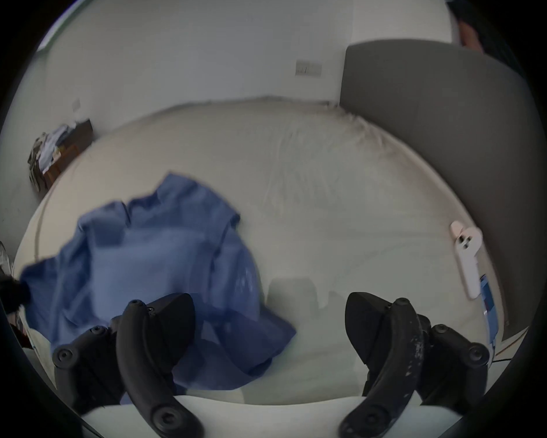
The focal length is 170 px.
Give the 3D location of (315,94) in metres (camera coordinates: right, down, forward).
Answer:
(0.302, -0.880, 0.930)

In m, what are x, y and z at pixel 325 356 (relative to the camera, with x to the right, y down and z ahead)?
(0.047, 0.124, 0.111)

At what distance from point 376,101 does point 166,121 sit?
1.023 meters

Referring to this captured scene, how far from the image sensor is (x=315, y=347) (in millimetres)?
117

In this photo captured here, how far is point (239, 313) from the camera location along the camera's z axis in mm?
150

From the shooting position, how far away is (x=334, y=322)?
13.3 centimetres

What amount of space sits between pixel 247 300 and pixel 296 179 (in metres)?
0.208

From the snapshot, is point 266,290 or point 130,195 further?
point 130,195

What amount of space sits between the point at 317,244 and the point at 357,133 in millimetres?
519

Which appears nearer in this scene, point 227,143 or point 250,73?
point 227,143

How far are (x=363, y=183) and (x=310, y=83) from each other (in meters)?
1.046

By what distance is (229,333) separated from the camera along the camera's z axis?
136 millimetres

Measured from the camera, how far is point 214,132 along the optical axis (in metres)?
0.444

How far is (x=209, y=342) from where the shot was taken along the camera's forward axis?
0.125 metres

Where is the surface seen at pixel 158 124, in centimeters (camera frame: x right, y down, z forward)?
(-57.4, -47.4, 60.2)

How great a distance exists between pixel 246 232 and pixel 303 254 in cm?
7.4

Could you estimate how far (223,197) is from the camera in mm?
244

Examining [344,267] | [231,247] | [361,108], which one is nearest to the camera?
[344,267]

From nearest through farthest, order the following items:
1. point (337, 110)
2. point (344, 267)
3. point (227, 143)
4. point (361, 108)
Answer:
point (344, 267), point (227, 143), point (361, 108), point (337, 110)

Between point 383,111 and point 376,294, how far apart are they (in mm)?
770

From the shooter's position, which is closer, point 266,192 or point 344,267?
point 344,267

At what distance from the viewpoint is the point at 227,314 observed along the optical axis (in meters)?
0.150

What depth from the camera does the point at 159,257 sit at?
0.175m
